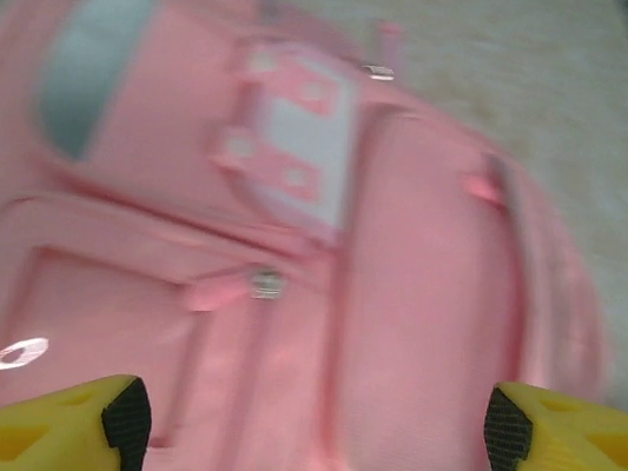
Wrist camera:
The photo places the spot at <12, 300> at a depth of 19 centimetres.
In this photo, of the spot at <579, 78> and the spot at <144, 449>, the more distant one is the spot at <579, 78>.
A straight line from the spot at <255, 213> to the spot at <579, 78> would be 54 centimetres long.
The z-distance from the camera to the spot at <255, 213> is 24 centimetres.
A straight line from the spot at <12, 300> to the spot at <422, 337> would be 20 centimetres long.
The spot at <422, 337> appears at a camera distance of 26 centimetres.
